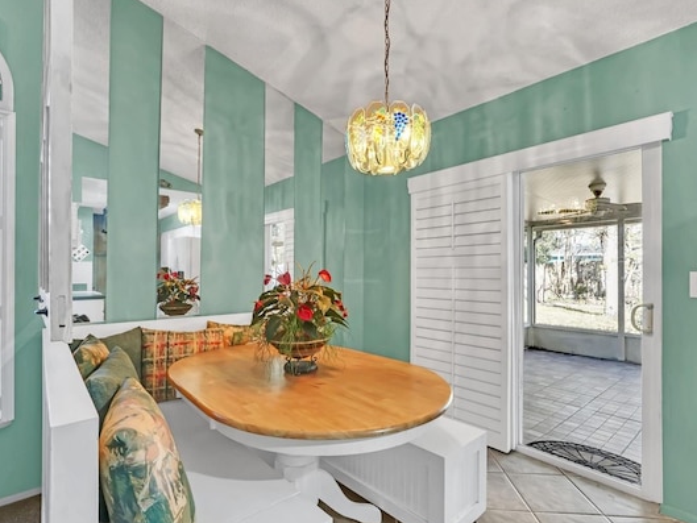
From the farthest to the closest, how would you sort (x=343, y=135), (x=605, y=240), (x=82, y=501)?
(x=605, y=240)
(x=343, y=135)
(x=82, y=501)

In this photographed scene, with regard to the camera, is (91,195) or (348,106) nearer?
(91,195)

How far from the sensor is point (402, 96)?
2878mm

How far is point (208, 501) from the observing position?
3.98 feet

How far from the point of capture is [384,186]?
3459 millimetres

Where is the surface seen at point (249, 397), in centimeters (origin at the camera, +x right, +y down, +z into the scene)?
(-36, 49, 139)

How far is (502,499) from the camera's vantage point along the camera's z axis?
6.78ft

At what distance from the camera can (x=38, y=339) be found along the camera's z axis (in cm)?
200

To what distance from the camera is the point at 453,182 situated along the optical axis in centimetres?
291

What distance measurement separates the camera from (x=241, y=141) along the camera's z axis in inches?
111

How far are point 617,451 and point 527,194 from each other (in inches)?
113

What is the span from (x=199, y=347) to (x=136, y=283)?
563mm

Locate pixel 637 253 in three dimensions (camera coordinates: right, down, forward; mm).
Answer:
(3282, -87, 4730)

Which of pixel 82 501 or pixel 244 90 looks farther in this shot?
pixel 244 90

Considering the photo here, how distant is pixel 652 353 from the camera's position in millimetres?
2064

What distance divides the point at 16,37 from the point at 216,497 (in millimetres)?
2443

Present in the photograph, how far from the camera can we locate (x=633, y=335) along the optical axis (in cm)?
526

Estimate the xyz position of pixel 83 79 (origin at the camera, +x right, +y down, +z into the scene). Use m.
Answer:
(-1.54, -1.06, 2.19)

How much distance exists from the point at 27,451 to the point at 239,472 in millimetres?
1446

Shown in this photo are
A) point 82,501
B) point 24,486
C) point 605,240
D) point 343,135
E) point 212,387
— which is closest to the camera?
point 82,501

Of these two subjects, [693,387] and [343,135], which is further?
[343,135]

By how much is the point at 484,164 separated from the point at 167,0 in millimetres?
2235

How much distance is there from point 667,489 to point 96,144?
3.49m
